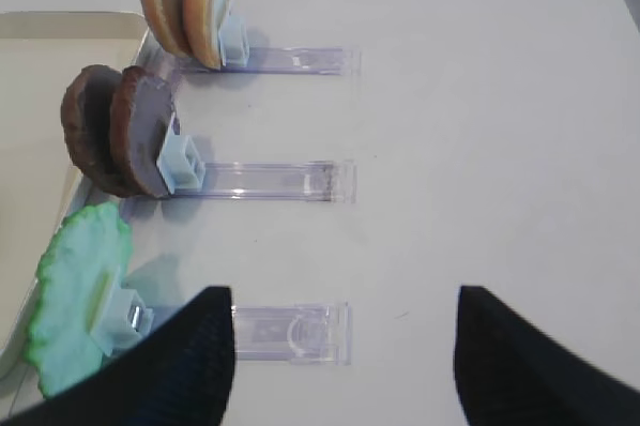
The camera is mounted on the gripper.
How much should the claw move across and up or down to aim at the lettuce rack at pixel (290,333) in inches? No need to be exact. Answer in a sentence.
For the TCP to aim directly at the lettuce rack, the required in-plane correction is 1 in left and 5 in down.
Measured only along the gripper's pointing direction, how far away from the fingertips is the lettuce rack in inches? No need to be exact. Answer in a sentence.
The along-axis distance from the fingertips to the lettuce rack works out to 7 in.
